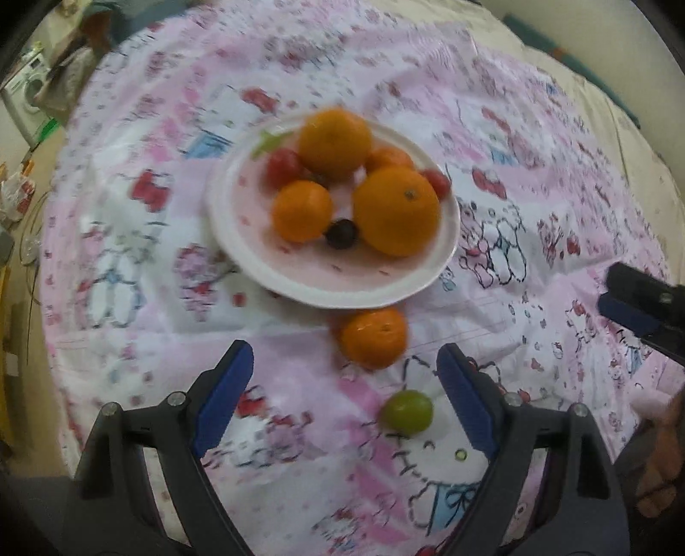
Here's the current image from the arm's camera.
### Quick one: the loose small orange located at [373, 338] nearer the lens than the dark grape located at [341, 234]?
Yes

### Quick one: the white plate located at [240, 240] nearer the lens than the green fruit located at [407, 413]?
No

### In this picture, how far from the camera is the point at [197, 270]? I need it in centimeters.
Roughly 16.2 centimeters from the viewpoint.

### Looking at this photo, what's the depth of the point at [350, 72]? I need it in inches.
10.7 inches from the camera.

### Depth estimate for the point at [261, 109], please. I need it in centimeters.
I'd say 22.7 centimeters.

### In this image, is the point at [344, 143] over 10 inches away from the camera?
No

